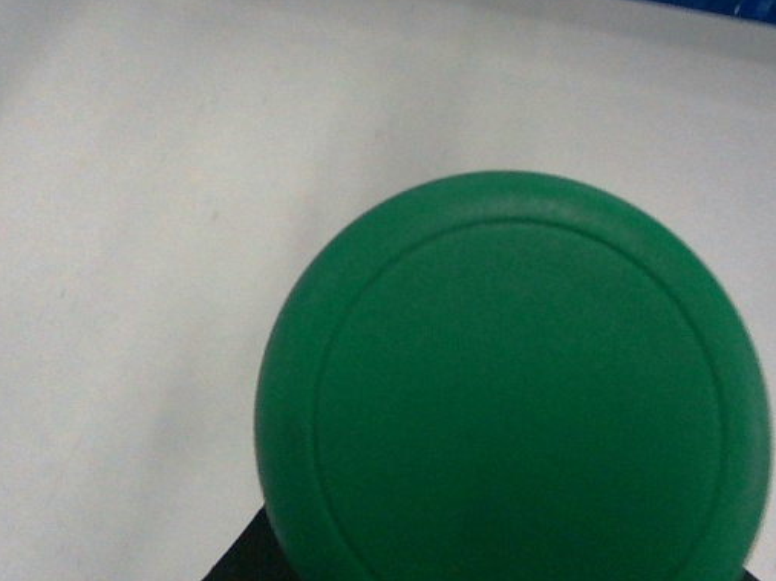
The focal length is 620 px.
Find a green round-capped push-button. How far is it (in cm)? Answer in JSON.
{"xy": [513, 398], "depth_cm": 6.6}
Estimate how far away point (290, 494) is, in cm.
6.6
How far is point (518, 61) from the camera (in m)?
0.350
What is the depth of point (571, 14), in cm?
37.5
